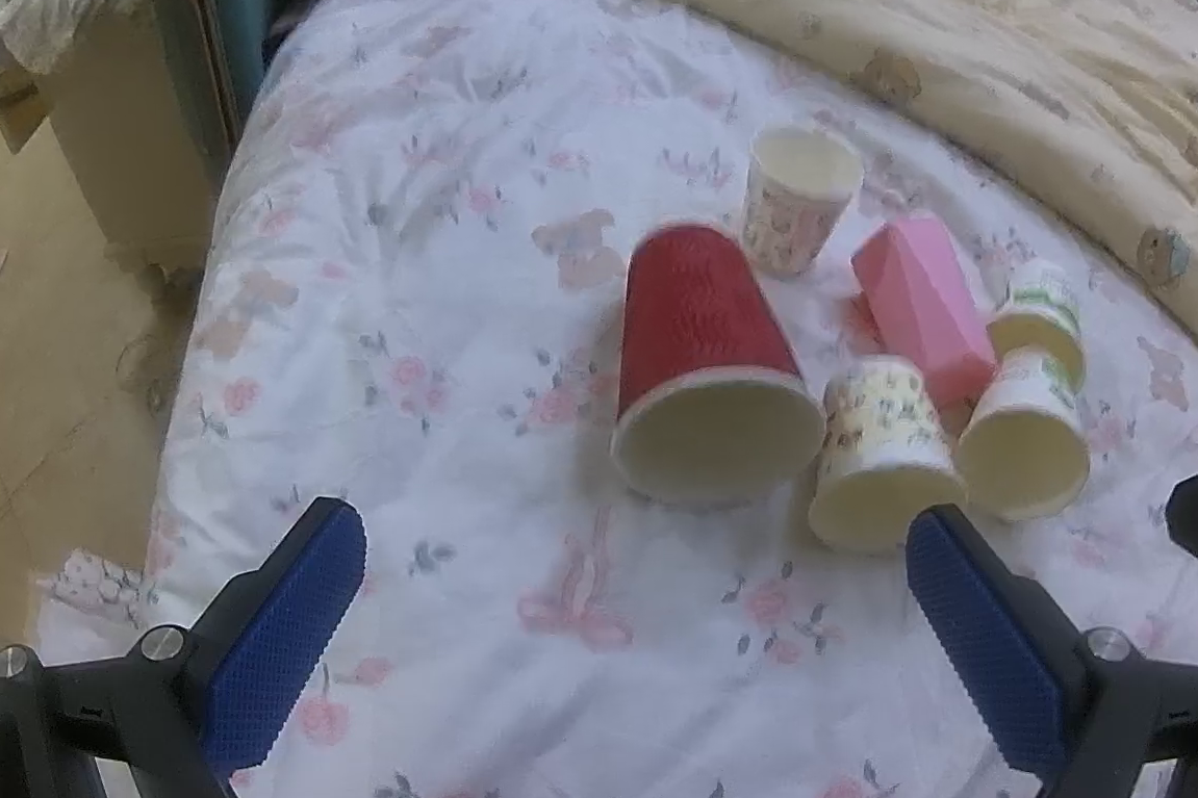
the red ribbed paper cup at (719, 418) width across:
7.3 cm.
the red ribbed paper cup at (719, 418) length:
12.4 cm.
the red ribbed paper cup at (719, 418)/the cream comforter at (1077, 71) closer to camera:
The red ribbed paper cup.
the small patterned paper cup at (799, 183) aperture needed:
5.6 cm.
the small patterned paper cup at (799, 183) depth from viewpoint:
34.2 cm.
